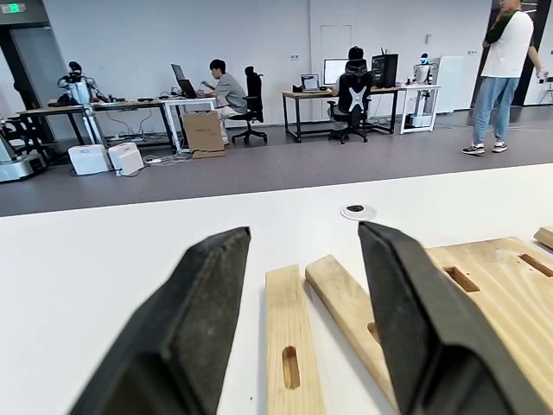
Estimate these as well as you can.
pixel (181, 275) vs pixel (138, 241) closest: pixel (181, 275)
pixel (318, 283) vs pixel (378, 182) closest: pixel (318, 283)
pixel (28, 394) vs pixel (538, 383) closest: pixel (538, 383)
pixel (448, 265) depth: 255 millimeters
